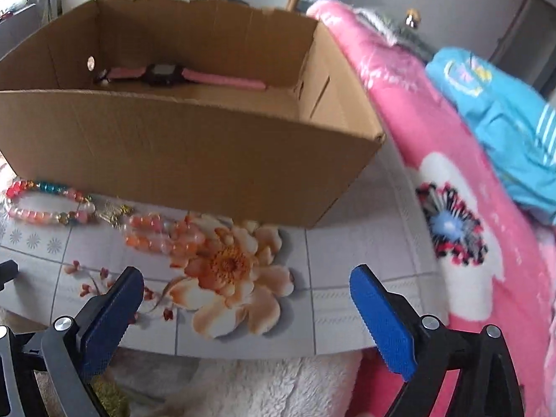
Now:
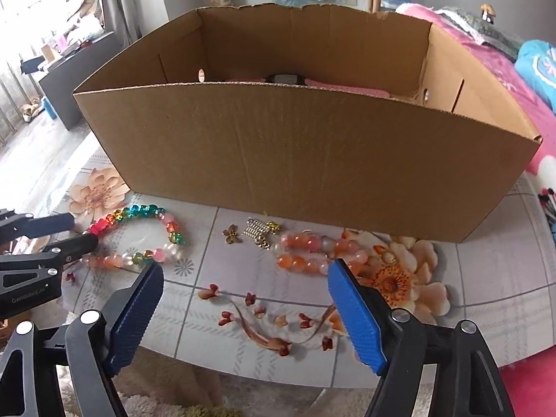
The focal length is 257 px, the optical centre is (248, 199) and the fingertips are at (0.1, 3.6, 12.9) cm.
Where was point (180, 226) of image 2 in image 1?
[52, 208]
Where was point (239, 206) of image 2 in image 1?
[101, 191]
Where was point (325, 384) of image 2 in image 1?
[170, 351]
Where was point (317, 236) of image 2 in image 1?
[161, 218]
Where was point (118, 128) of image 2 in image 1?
[1, 123]
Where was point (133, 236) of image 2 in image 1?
[16, 219]
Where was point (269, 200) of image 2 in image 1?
[125, 187]
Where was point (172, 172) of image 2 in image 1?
[43, 161]
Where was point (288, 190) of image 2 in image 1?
[142, 180]
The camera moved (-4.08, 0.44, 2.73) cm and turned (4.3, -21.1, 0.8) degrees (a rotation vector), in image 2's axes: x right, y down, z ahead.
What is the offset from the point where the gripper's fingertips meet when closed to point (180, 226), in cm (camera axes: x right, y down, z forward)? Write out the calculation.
Match in image 1: (52, 208)
Lens distortion: too large to triangulate
Estimated depth ≈ 19.1 cm
Right of the camera = (x − centre x) × depth ÷ focal length = (180 − 248) × 19.1 ÷ 257 = -5.1 cm
Down from the camera = (y − centre y) × depth ÷ focal length = (226 − 199) × 19.1 ÷ 257 = 2.0 cm
From the fingertips = (right, down, depth) − fingertips = (-5.1, 2.0, 19.1) − (0.1, 3.6, 12.9) = (-5.2, -1.6, 6.2) cm
Between the fingers? no
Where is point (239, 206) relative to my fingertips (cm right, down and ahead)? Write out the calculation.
Match in image 1: (101, 191)
Lens distortion: too large to triangulate
Estimated depth ≈ 18.6 cm
Right of the camera = (x − centre x) × depth ÷ focal length = (239 − 248) × 18.6 ÷ 257 = -0.7 cm
Down from the camera = (y − centre y) × depth ÷ focal length = (206 − 199) × 18.6 ÷ 257 = 0.5 cm
From the fingertips = (right, down, depth) − fingertips = (-0.7, 0.5, 18.6) − (0.1, 3.6, 12.9) = (-0.8, -3.1, 5.7) cm
Between the fingers? no
